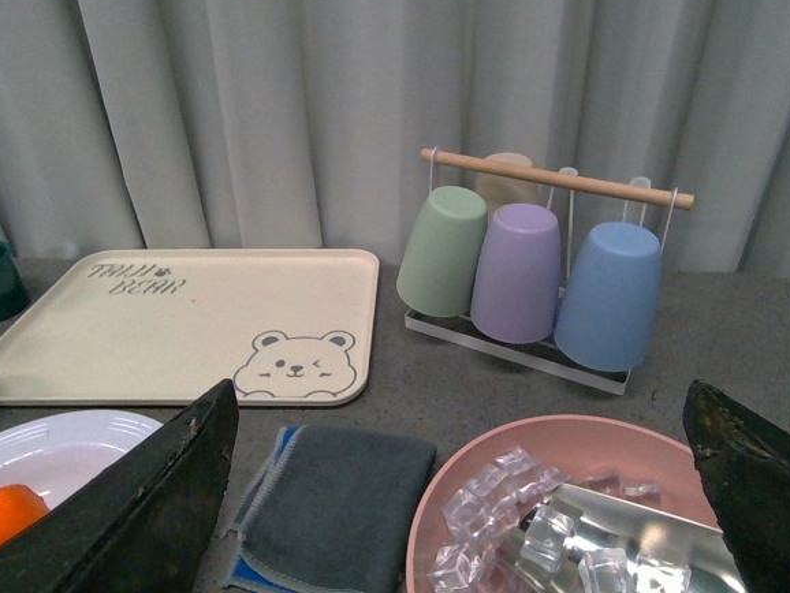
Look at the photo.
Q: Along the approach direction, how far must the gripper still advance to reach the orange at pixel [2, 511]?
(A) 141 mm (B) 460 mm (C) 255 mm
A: (A) 141 mm
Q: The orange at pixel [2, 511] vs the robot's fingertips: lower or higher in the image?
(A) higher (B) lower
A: (B) lower
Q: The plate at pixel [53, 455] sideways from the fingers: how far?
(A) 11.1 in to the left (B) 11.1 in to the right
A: (A) 11.1 in to the left
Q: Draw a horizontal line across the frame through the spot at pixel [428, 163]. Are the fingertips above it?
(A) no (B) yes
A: (A) no
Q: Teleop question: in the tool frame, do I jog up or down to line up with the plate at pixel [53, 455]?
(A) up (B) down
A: (B) down
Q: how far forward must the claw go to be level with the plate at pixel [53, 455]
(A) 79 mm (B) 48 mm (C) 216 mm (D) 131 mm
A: (C) 216 mm
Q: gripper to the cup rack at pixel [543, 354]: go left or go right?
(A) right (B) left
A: (A) right
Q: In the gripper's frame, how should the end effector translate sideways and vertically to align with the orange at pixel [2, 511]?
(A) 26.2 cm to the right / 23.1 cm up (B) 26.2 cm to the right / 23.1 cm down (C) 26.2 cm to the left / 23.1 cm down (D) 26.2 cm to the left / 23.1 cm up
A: (C) 26.2 cm to the left / 23.1 cm down
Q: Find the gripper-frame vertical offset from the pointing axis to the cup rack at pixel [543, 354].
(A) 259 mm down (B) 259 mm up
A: (A) 259 mm down
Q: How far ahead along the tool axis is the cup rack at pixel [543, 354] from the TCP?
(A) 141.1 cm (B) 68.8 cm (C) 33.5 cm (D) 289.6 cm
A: (C) 33.5 cm
